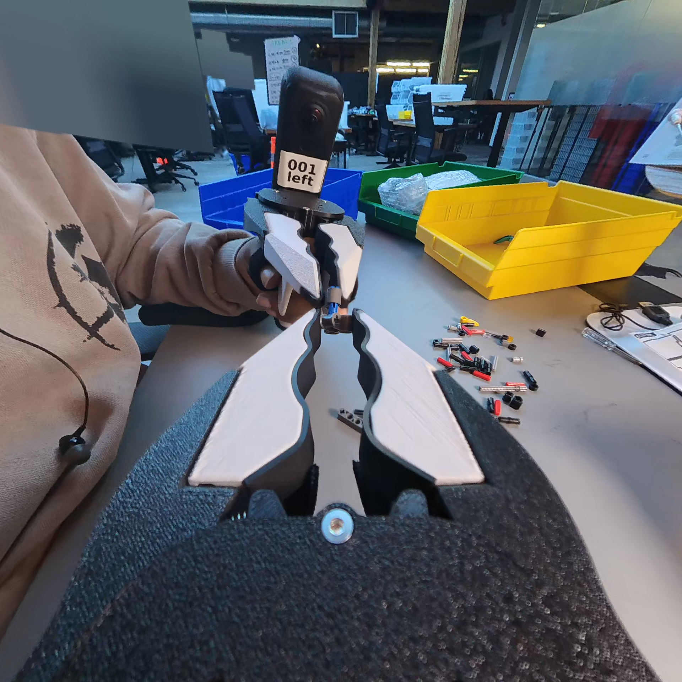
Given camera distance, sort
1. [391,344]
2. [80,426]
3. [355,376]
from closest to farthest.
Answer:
[391,344], [80,426], [355,376]

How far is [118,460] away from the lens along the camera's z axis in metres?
0.220

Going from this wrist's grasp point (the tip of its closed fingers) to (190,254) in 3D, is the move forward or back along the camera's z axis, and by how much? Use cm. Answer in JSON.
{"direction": "forward", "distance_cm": 16.7}

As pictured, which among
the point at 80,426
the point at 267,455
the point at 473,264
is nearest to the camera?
the point at 267,455

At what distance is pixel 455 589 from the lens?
44 millimetres

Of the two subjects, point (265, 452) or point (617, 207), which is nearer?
point (265, 452)

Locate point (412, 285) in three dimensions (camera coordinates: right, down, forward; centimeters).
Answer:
(11.0, -8.6, 43.8)

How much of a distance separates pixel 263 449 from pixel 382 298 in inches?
14.20

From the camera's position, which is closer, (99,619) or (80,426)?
(99,619)

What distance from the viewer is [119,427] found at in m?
0.222

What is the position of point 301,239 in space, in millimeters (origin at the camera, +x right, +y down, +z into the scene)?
(-25, -64, 182)

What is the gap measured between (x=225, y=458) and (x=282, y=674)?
0.039 m

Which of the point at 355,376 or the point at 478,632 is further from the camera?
the point at 355,376

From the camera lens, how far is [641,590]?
0.159m

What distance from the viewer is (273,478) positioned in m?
0.066

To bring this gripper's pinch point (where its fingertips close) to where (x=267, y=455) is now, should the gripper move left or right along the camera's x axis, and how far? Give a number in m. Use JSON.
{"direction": "left", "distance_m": 0.017}

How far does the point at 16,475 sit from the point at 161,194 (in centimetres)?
474.2

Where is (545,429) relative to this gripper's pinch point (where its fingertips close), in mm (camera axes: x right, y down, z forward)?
(171, 89, 87)

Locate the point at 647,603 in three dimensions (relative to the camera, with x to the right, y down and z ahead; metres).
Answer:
(0.166, 0.142, 0.155)

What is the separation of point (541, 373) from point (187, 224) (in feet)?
1.396

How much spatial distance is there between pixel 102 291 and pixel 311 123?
0.778ft

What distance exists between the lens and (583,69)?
377.0 cm

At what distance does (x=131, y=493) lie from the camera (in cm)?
6.0

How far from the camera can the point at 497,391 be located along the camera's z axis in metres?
0.271

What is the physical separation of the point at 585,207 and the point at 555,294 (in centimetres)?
22.2

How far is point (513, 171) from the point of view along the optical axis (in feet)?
2.040

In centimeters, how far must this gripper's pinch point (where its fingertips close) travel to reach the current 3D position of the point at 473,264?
31.1
